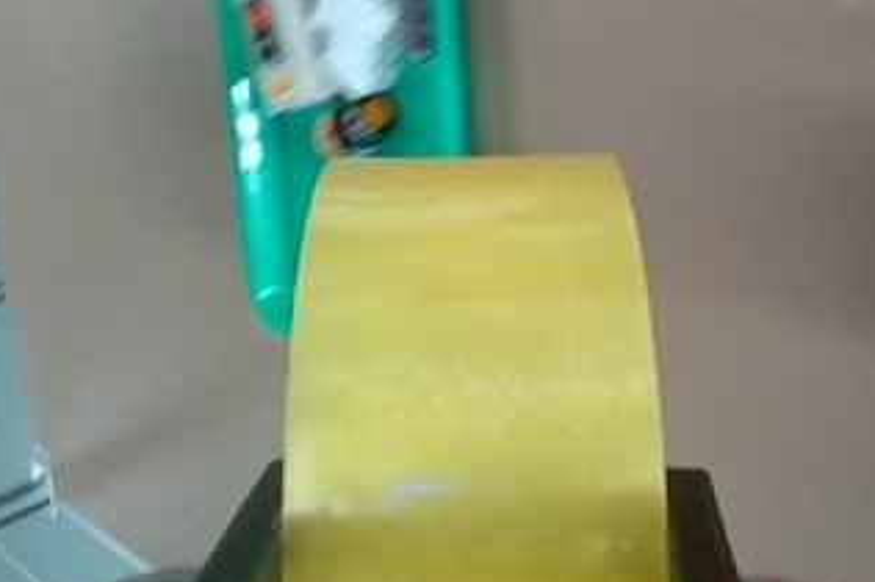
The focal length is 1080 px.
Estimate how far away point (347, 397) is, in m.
0.149
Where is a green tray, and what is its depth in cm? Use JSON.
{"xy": [278, 164], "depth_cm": 87.5}
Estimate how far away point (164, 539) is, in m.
1.217
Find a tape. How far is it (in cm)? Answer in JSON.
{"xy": [477, 533], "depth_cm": 14.3}
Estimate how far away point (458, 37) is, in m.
0.709
